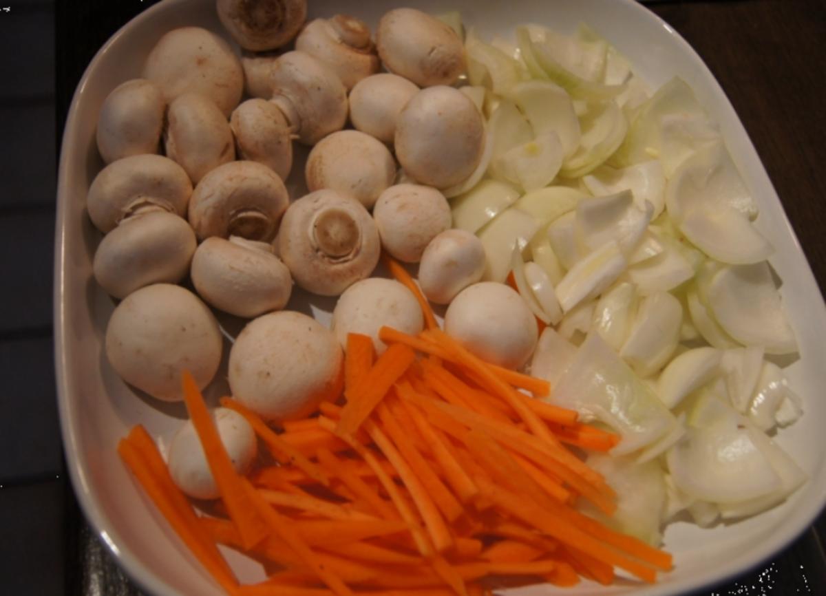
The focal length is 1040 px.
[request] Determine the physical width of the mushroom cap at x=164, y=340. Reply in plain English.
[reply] The mushroom cap at x=164, y=340 measures 0.040 m across.
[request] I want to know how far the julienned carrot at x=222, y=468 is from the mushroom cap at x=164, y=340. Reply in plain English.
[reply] The Euclidean distance from the julienned carrot at x=222, y=468 to the mushroom cap at x=164, y=340 measures 0.051 m.
